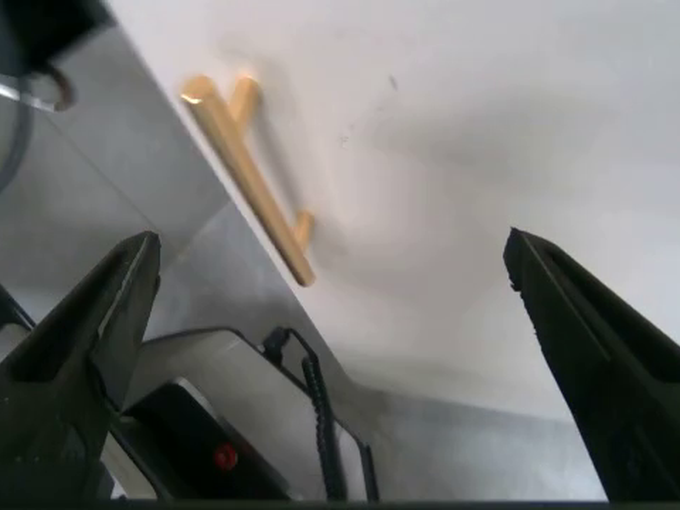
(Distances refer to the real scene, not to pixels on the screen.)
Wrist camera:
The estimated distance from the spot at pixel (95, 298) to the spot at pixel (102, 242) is 32.1 inches.
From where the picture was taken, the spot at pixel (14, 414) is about 2.6 inches away.
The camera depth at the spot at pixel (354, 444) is 28.3 inches.
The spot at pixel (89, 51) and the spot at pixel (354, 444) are 27.4 inches apart.
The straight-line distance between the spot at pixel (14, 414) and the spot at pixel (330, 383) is 28.7 inches.
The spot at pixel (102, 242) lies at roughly 31.9 inches from the camera.
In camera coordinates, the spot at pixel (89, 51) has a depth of 24.3 inches.
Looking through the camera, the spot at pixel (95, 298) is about 3.6 inches away.
